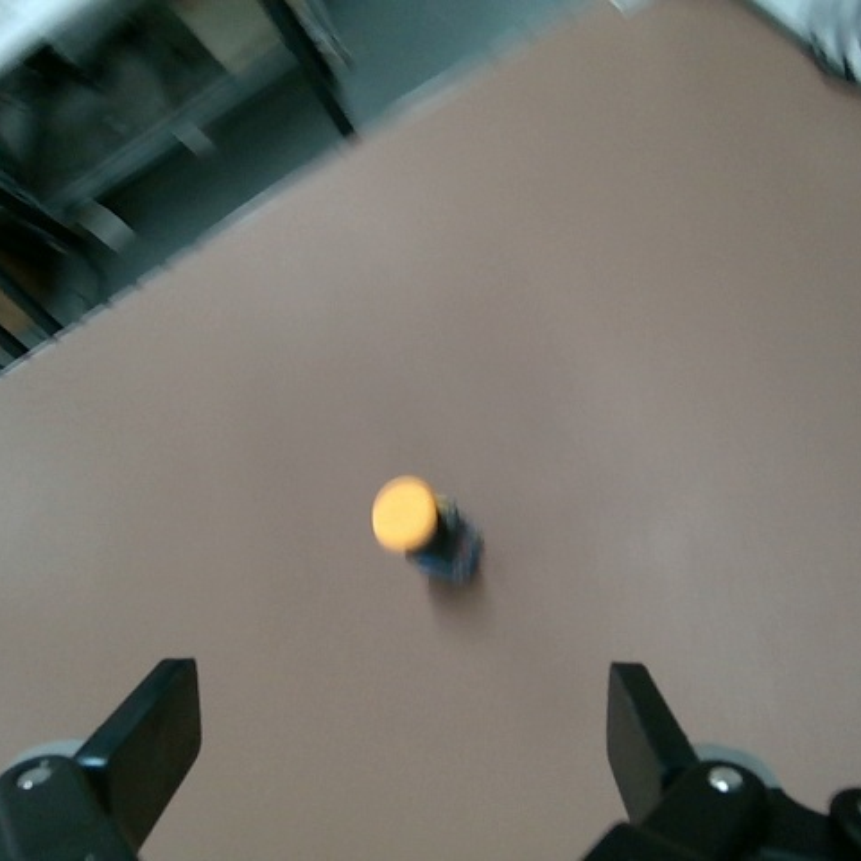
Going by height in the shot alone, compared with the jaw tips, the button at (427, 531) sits higher.
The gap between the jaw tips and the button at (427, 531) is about 208 millimetres.
